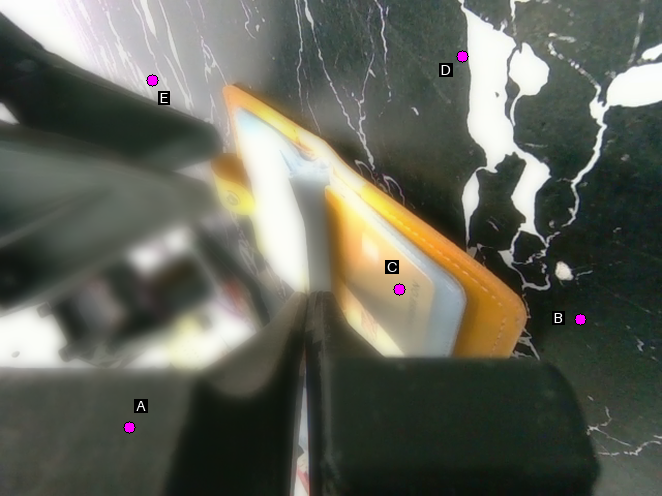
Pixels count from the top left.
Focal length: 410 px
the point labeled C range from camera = 126 mm
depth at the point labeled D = 83 mm
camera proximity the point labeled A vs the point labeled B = the point labeled A
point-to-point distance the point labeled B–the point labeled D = 64 mm
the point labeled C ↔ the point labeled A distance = 102 mm
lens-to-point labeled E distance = 284 mm
